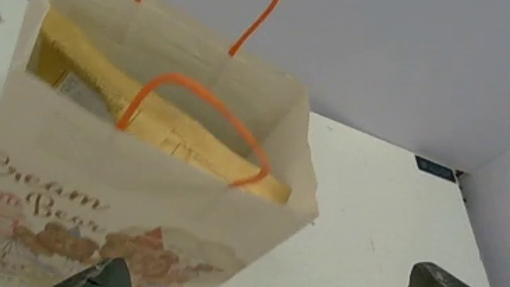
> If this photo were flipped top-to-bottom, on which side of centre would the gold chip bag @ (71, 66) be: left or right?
left
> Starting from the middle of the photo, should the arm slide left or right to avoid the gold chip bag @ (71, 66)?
right
